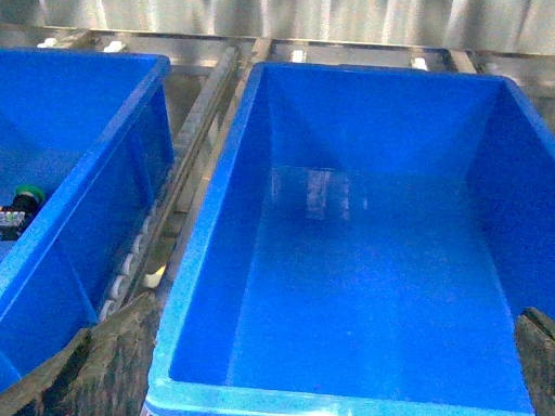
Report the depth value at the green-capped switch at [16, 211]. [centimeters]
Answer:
57.4
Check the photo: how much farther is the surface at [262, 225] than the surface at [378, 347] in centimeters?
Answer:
15.6
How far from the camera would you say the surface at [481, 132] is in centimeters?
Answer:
64.3
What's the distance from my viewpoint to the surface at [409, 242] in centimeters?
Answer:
58.6
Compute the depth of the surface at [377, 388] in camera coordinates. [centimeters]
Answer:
42.7
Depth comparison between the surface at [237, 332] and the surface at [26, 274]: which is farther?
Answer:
surface at [237, 332]
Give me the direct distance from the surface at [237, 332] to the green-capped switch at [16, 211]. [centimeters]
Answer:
33.9
